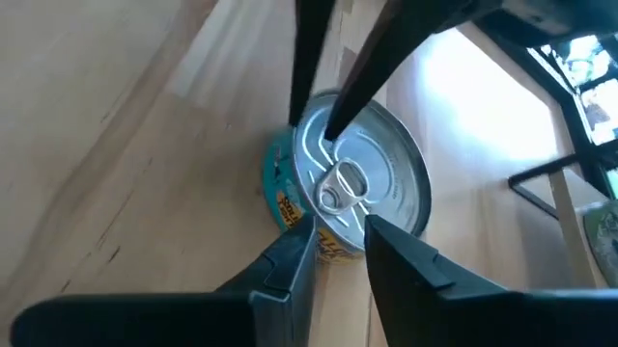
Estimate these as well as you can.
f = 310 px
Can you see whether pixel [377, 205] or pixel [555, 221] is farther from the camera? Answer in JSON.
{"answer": "pixel [555, 221]"}
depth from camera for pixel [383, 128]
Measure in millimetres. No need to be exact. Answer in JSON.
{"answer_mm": 186}
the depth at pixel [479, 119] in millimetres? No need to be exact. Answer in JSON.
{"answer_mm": 319}
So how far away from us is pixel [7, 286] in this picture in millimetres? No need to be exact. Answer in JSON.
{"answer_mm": 93}
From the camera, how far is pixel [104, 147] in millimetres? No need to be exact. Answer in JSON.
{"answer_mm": 120}
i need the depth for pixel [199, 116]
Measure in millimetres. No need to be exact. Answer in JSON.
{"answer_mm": 147}
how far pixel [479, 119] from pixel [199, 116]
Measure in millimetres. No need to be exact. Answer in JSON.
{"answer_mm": 282}
